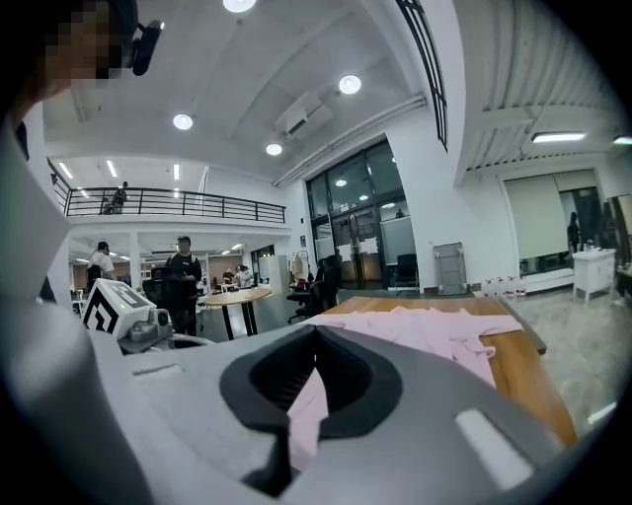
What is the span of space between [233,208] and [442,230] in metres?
6.097

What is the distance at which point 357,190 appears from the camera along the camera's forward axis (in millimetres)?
4562

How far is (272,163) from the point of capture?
18.772ft

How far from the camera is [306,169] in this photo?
208.42 inches

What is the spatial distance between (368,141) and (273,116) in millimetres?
3137

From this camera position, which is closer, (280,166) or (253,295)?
(253,295)

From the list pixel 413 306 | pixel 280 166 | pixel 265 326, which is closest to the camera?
pixel 413 306

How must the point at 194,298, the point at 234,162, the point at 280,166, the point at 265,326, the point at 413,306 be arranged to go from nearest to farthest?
the point at 413,306
the point at 194,298
the point at 265,326
the point at 234,162
the point at 280,166

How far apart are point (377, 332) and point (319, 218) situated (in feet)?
16.977

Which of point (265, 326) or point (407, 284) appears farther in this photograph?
point (407, 284)

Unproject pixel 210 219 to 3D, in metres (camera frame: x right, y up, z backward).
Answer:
(-3.217, 0.996, -3.878)

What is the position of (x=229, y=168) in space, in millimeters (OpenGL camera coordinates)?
(-3142, 3022, -4452)

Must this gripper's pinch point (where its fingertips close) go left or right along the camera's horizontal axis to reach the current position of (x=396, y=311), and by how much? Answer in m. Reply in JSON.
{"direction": "right", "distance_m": 0.436}

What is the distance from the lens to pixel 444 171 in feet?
8.421

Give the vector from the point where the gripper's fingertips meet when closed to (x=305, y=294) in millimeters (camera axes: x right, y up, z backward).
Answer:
(-152, -516, -1854)

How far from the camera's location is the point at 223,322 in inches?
113.46

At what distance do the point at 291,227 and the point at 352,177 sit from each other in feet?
10.126

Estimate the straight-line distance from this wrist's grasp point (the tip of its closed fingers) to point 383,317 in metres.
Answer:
0.744

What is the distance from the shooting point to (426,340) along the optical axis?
1.333 feet

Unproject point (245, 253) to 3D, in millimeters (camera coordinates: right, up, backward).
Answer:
(-3658, -82, -7125)

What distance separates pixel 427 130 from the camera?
2.624 metres

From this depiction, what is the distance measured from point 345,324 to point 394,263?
3.807 meters

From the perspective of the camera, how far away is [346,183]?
191.02 inches

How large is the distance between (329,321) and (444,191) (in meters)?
3.849

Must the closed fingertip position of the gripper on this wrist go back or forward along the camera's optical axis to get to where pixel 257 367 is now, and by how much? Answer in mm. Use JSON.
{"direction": "back", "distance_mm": 50}

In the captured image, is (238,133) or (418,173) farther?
(238,133)

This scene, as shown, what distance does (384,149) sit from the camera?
150.30 inches
